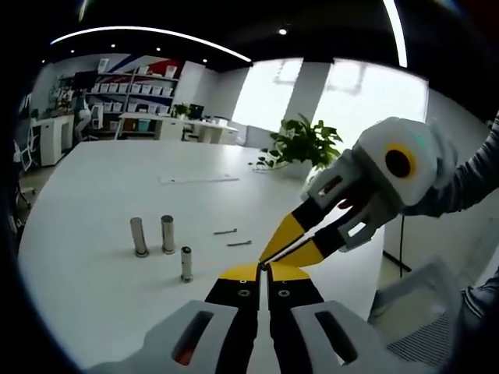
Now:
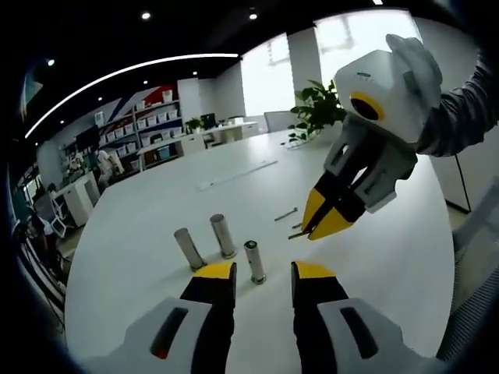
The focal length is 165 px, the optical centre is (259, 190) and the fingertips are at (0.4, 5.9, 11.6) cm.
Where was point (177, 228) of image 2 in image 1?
[133, 216]
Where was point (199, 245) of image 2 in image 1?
[146, 235]
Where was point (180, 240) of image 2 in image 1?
[133, 227]
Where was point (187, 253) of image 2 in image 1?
[136, 240]
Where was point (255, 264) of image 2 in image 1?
[187, 266]
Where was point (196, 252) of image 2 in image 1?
[143, 240]
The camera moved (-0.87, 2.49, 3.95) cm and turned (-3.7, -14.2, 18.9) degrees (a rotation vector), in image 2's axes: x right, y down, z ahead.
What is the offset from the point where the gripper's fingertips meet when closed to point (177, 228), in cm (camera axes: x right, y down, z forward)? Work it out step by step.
Same point in image 1: (133, 216)
Lens distortion: too large to triangulate
Depth: about 28.9 cm
Right of the camera: about -16.2 cm
Down from the camera: about 7.4 cm
From the fingertips = (right, down, depth) - fingertips = (-16.2, 7.4, 28.9) - (0.4, 5.9, 11.6) = (-16.6, 1.5, 17.3) cm
Between the fingers? no
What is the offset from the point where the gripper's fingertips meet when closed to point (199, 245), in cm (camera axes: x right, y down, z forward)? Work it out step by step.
Same point in image 1: (146, 235)
Lens distortion: too large to triangulate
Depth: about 24.4 cm
Right of the camera: about -9.7 cm
Down from the camera: about 8.9 cm
From the fingertips = (right, down, depth) - fingertips = (-9.7, 8.9, 24.4) - (0.4, 5.9, 11.6) = (-10.1, 3.0, 12.8) cm
Between the fingers? no
